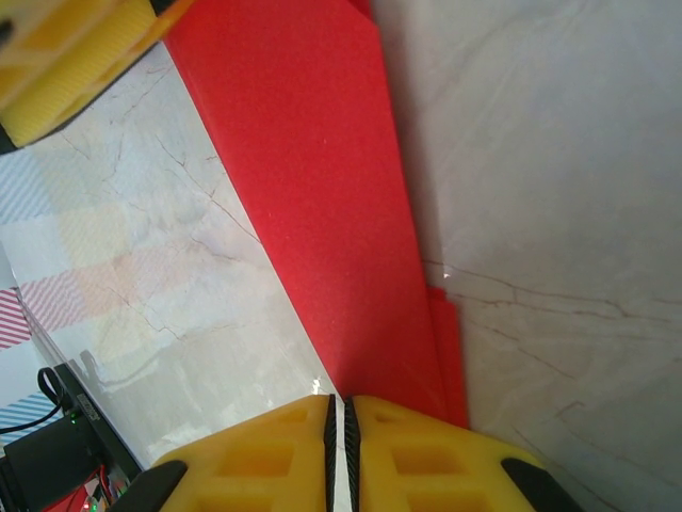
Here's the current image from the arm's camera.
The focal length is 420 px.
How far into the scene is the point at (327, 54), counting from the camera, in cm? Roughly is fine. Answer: 7 cm
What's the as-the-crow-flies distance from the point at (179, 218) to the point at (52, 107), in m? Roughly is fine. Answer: 0.05 m
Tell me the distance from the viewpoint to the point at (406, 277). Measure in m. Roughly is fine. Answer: 0.07 m
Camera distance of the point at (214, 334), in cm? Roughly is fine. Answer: 14 cm
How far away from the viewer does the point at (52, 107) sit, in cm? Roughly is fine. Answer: 8 cm
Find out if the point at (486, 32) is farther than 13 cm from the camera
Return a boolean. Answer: false
